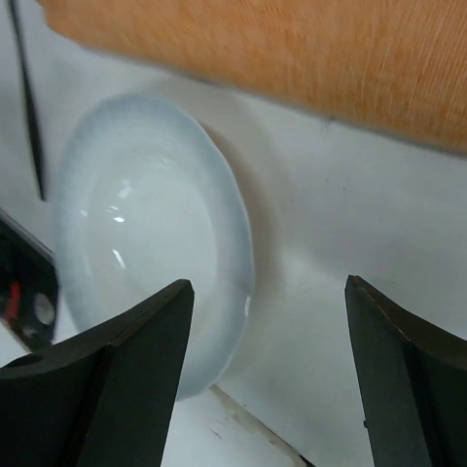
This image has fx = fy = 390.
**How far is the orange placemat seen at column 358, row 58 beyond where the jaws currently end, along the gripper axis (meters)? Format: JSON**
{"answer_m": 0.077}

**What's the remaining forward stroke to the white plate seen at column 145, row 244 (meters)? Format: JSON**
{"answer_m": 0.086}

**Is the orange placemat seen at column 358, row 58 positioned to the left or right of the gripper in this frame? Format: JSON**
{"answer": "right"}

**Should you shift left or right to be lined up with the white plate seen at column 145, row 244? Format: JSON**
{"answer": "left"}

